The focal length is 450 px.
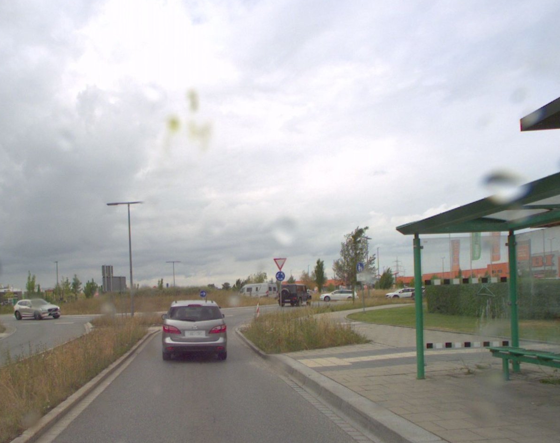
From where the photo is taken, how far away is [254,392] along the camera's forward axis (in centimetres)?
734

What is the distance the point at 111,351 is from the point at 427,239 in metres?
7.93

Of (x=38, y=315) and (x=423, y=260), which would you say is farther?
(x=38, y=315)

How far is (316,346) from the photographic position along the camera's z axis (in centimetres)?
1266

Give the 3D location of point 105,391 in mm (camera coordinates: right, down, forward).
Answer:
(-2984, 2852, 7043)

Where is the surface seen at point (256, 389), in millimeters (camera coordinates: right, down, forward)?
(-432, 2880, 7654)

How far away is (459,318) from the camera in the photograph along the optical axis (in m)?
19.3

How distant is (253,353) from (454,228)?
7061mm

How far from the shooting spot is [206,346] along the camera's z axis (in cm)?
1096

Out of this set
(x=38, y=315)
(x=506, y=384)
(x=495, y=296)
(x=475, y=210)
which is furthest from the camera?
(x=38, y=315)

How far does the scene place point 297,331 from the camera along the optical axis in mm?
15061

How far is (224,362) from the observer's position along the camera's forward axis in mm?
10934

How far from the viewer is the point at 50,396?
19.4 ft

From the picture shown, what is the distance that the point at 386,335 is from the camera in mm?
14423

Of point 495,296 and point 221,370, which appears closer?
point 221,370

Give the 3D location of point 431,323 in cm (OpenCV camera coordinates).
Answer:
(530, 377, 1768)

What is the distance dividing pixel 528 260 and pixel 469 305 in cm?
1428

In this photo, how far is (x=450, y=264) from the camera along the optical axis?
26.1 ft

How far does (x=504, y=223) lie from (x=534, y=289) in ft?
35.2

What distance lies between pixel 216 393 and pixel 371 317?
16.0m

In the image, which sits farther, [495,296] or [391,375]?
[495,296]

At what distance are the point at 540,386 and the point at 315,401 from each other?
2903 mm

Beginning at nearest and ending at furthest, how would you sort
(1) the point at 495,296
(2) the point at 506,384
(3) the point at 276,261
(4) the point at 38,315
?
(2) the point at 506,384 < (1) the point at 495,296 < (3) the point at 276,261 < (4) the point at 38,315
